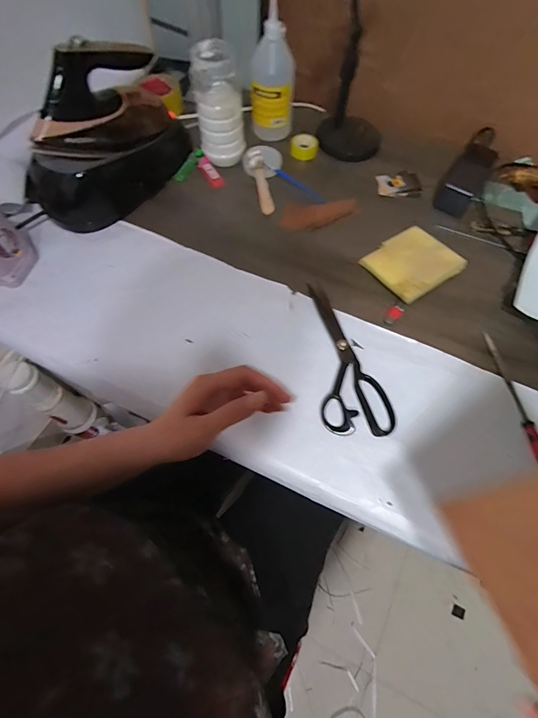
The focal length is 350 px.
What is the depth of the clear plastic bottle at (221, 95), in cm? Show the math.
Edge pixels: (207, 39), (229, 167)
Real span parallel to the image plane ≈ 22.3 cm
Span in the image = √((229 - 207)² + (167 - 39)²) = 130 px
Depth = focal length · real span / span in the image = 350 · 22.3 / 130 = 60.0 cm
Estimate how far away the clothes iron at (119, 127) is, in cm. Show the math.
Edge pixels: (78, 36), (78, 233)
Real span parallel to the image plane ≈ 30.9 cm
Span in the image = 233 - 36 = 197 px
Depth = focal length · real span / span in the image = 350 · 30.9 / 197 = 54.9 cm
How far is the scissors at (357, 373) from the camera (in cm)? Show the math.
Edge pixels: (322, 289), (337, 434)
Real span parallel to the image plane ≈ 20.8 cm
Span in the image = √((337 - 322)² + (434 - 289)²) = 146 px
Depth = focal length · real span / span in the image = 350 · 20.8 / 146 = 49.9 cm
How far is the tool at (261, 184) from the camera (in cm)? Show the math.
Edge pixels: (250, 148), (266, 216)
Real span parallel to the image plane ≈ 12.5 cm
Span in the image = √((266 - 250)² + (216 - 148)²) = 70 px
Depth = focal length · real span / span in the image = 350 · 12.5 / 70 = 62.5 cm
